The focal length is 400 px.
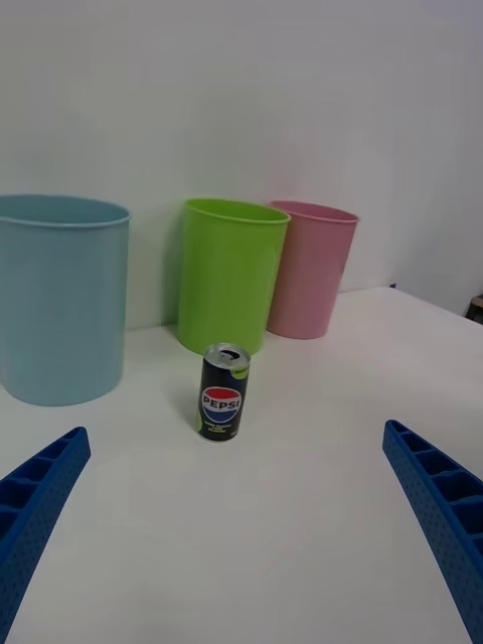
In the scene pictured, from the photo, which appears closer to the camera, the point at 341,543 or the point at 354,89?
the point at 341,543

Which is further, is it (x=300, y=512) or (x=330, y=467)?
(x=330, y=467)

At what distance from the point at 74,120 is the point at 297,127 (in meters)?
0.380

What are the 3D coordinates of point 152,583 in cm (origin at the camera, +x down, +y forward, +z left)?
(19.8, 29.9, 6.7)

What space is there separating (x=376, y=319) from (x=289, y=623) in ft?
2.265

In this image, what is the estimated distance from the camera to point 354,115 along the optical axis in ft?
2.486

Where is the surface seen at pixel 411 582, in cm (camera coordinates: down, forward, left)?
(21.1, 32.1, -14.0)

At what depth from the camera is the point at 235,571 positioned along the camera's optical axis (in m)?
0.314

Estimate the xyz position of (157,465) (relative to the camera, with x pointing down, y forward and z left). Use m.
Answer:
(0.148, 0.414, 0.087)

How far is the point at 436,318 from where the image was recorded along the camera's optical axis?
0.936 m

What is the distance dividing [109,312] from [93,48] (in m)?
0.319

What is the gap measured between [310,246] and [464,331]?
1.548 feet

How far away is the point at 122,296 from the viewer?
1.609 ft

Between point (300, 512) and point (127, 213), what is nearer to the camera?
point (300, 512)

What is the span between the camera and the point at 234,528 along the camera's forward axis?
0.351m

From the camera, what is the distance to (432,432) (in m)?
0.518

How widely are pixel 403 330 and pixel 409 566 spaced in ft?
1.903

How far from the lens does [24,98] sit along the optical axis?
1.489 ft

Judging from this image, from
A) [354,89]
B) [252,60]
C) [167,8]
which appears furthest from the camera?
[354,89]

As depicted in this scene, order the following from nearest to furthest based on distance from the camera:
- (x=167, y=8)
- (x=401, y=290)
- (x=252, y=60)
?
(x=167, y=8), (x=252, y=60), (x=401, y=290)

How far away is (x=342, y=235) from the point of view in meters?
0.662

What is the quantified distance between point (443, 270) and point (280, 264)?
82.1 centimetres

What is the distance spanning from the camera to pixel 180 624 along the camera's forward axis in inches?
10.79
